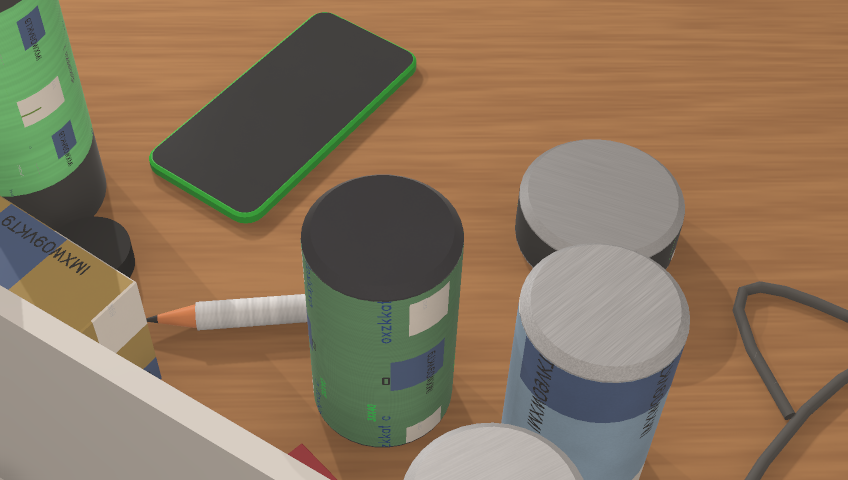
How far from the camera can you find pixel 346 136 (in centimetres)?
68.0

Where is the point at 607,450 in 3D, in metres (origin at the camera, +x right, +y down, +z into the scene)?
(0.074, 0.085, 0.484)

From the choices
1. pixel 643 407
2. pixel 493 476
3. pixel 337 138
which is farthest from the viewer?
pixel 337 138

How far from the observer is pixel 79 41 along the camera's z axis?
729 mm

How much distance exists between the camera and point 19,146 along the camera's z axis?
1.880 feet

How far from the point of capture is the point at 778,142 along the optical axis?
0.689 metres

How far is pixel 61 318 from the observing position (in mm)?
504

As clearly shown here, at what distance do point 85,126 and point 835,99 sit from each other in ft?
1.409

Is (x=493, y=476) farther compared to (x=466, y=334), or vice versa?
(x=466, y=334)

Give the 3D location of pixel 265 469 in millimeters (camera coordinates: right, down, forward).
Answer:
(-47, 69, 359)

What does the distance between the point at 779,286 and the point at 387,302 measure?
247 mm

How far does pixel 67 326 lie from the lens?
39.0cm

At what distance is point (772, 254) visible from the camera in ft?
2.088

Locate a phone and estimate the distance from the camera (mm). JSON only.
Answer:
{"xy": [282, 116], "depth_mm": 681}

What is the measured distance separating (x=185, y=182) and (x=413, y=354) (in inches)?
8.26

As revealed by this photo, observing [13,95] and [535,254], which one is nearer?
[13,95]

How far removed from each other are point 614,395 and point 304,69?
0.332m

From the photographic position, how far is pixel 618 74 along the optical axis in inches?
28.43
